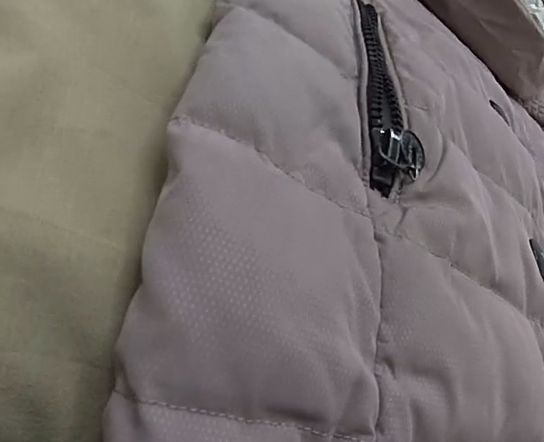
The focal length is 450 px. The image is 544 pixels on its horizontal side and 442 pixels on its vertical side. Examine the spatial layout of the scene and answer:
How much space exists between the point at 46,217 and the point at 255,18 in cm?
11.5

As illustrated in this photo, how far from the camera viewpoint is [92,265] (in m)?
0.104

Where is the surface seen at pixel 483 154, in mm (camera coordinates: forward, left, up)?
(244, -124, 46)

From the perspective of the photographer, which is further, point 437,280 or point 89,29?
point 437,280

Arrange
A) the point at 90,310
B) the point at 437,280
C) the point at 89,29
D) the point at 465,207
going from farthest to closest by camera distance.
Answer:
the point at 465,207, the point at 437,280, the point at 89,29, the point at 90,310

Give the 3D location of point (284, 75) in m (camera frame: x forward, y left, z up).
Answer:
(0.155, -0.006, 0.052)

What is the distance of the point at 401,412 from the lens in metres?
0.133

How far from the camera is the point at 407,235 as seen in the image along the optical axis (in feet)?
0.531

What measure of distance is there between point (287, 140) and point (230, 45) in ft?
0.131

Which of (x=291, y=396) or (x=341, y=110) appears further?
(x=341, y=110)

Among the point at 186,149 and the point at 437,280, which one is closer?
the point at 186,149

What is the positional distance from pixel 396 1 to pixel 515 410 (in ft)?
0.849

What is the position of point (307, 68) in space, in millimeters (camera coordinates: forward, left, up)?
(167, -15, 59)

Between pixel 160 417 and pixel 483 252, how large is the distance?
0.162 metres

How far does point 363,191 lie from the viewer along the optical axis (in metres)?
0.157

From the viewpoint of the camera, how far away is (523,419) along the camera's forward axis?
0.569 feet

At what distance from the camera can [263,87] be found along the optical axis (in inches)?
5.71

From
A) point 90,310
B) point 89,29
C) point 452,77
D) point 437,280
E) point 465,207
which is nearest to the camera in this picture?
point 90,310

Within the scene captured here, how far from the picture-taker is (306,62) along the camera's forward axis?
169 millimetres

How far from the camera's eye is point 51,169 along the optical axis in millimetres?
108

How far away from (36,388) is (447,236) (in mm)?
159

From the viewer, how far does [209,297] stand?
10.4 cm

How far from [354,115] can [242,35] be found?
5.1cm
